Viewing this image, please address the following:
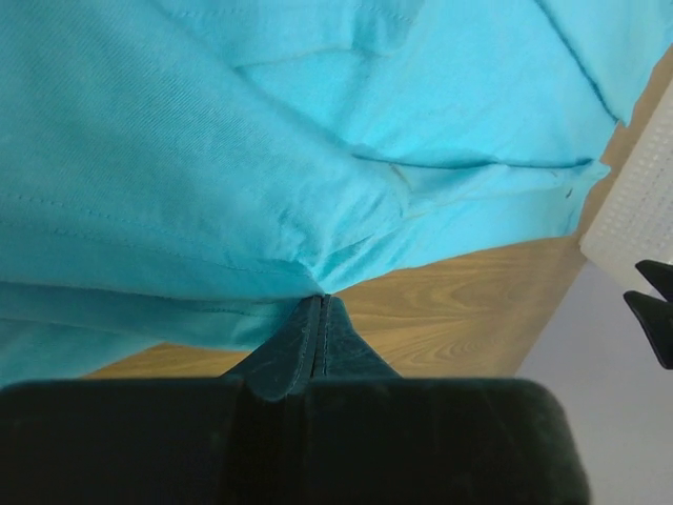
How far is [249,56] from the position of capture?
0.370 feet

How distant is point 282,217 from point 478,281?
273 millimetres

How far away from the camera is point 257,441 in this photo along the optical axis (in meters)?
0.05

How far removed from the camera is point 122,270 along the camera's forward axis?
0.12 m

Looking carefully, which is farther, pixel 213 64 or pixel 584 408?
pixel 584 408

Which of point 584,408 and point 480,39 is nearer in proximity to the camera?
point 480,39

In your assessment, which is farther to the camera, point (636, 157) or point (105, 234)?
point (636, 157)

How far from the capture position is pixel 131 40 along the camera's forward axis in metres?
0.09

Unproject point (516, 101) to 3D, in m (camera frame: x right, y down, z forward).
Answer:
(0.107, -0.095, 0.247)

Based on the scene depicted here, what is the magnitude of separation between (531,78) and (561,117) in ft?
0.26

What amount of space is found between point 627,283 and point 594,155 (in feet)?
0.75

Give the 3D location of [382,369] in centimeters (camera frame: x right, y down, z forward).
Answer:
(0.8, 2.2, 8.1)

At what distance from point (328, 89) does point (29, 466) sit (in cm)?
13.7

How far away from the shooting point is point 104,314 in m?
0.12

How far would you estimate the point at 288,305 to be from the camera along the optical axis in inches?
6.40

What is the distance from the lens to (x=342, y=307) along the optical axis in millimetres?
128

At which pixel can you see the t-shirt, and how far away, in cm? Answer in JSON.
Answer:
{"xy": [263, 137], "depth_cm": 12.3}

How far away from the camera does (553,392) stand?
0.79m
